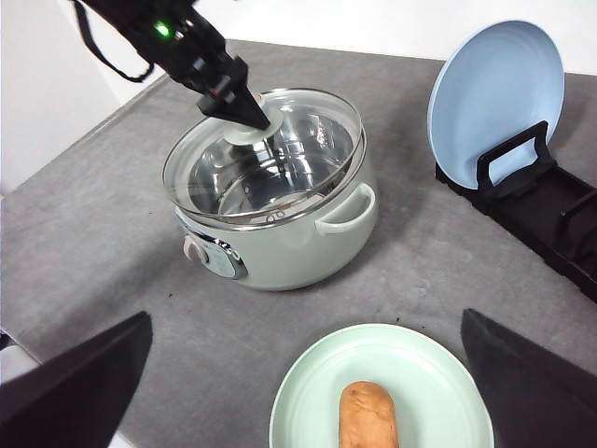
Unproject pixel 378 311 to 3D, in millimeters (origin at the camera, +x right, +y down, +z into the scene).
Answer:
(82, 102, 486)

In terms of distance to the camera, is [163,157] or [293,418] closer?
[293,418]

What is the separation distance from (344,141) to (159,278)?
315 mm

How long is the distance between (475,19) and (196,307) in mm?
652

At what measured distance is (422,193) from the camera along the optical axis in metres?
0.59

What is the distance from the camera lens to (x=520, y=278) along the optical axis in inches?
18.75

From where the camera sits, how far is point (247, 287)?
51.4cm

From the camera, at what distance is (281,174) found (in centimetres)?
61.0

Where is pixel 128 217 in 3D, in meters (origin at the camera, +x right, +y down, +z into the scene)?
(-0.291, -0.009, 0.692)

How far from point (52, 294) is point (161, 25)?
435mm

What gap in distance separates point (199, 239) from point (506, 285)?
34.6 cm

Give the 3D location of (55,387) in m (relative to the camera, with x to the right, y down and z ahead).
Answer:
(-0.045, 0.029, 0.075)

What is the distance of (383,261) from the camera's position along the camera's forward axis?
529mm

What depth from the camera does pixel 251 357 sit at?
482 millimetres

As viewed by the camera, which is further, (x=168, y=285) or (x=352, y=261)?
(x=168, y=285)

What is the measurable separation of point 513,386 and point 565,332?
41.0 centimetres

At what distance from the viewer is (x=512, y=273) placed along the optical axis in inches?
19.00

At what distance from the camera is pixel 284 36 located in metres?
0.97

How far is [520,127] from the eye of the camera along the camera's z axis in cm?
55.4

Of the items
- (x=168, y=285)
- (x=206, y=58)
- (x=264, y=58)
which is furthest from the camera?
(x=264, y=58)

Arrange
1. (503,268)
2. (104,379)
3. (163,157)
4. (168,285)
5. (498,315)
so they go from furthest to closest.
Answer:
(163,157) → (168,285) → (503,268) → (498,315) → (104,379)

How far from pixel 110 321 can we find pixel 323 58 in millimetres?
660
